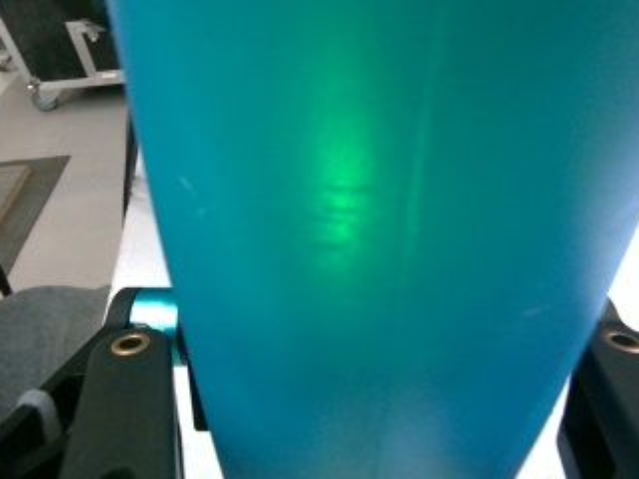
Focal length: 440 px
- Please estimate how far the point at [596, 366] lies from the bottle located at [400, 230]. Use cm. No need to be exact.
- 5 centimeters
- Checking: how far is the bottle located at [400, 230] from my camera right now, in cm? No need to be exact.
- 5 centimeters
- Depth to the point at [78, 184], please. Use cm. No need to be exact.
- 148 centimeters
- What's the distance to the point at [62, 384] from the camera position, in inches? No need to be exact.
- 3 inches
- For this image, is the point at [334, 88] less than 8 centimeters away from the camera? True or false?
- true
